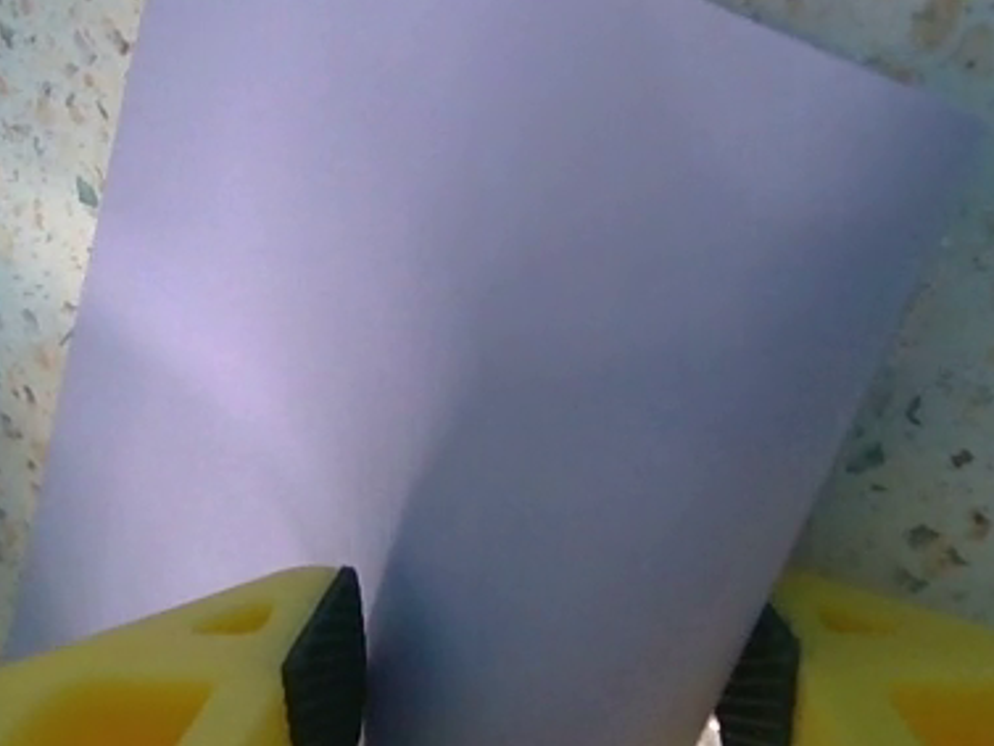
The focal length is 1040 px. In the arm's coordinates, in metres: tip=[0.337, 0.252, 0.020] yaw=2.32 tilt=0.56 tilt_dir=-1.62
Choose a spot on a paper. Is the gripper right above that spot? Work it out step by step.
Paper: at (504, 275)
Where the gripper would land: (538, 618)
Error right in the picture ≈ -0.003 m
Error up in the picture ≈ 0.031 m
Picture right, in the arm's axes = (cos(yaw), sin(yaw)) = (cos(2.32), sin(2.32)) = (-0.681, 0.732)
Picture up, in the arm's axes = (-sin(yaw), cos(yaw)) = (-0.732, -0.681)
Move = error right × picture right + error up × picture up = -0.003 × (-0.681, 0.732) + 0.031 × (-0.732, -0.681) = (-0.021, -0.023) m
Target = tip + move = (0.337, 0.252) + (-0.021, -0.023) = (0.316, 0.229) m
Length of the move = √((-0.021)² + (-0.023)²) = 0.031 m
Lined up (within 0.02 m)? 0.031 ≥ 0.02, so no
